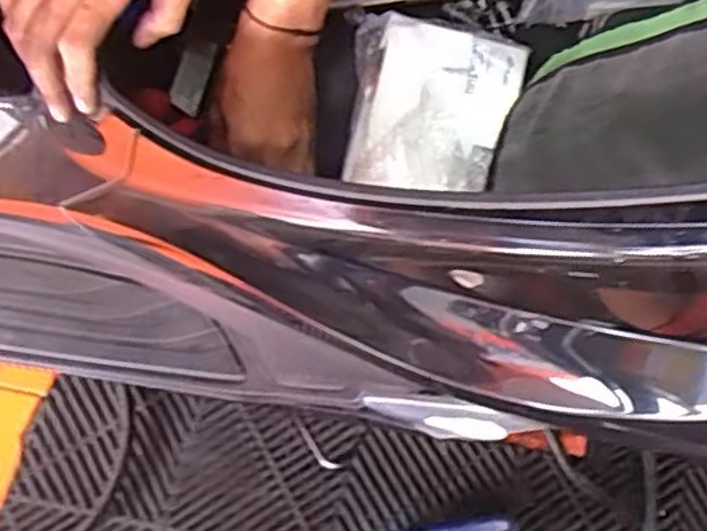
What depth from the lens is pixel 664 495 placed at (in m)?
0.977

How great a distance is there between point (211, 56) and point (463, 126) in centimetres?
22.5

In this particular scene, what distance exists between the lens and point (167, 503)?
1064 millimetres

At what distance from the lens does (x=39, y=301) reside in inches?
33.82

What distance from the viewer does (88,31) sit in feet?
1.656

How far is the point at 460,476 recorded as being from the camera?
1.030 m

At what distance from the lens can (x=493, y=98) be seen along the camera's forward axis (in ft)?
1.878

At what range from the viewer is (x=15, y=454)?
1.110 meters

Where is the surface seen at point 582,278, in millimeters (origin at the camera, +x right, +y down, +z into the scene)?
(99, 6, 345)

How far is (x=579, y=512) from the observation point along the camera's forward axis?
98.2 centimetres

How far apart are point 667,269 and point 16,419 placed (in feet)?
3.178

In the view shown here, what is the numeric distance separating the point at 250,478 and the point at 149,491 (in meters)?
0.116

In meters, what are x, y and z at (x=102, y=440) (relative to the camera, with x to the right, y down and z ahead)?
(-0.286, 0.202, 1.089)

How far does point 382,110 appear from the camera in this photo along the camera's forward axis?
568mm

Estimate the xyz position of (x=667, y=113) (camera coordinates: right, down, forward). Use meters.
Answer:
(0.190, -0.092, 0.466)

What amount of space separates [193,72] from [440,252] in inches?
14.01

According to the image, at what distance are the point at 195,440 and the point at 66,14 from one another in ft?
2.190

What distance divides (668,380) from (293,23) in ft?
1.214
